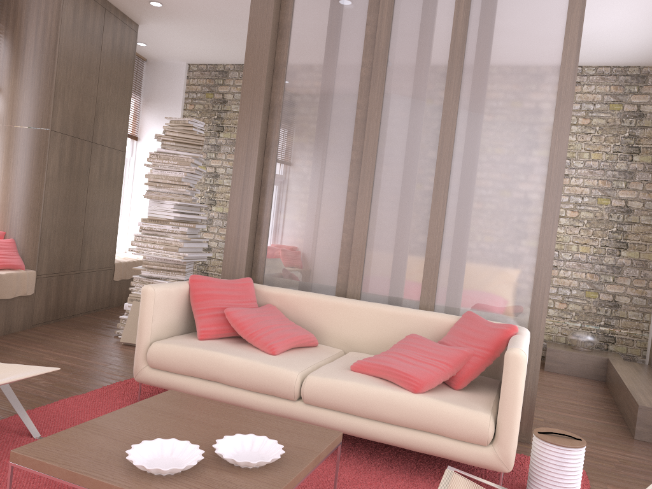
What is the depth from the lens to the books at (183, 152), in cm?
530.8
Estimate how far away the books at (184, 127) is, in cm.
531.0
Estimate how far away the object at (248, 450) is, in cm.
195.2
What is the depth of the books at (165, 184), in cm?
531.9
